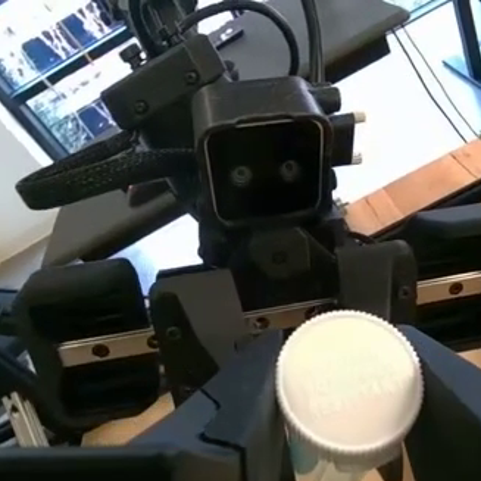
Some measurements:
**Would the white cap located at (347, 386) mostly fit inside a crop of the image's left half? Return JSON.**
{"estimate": "no"}

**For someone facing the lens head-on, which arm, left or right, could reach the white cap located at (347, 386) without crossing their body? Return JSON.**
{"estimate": "left"}

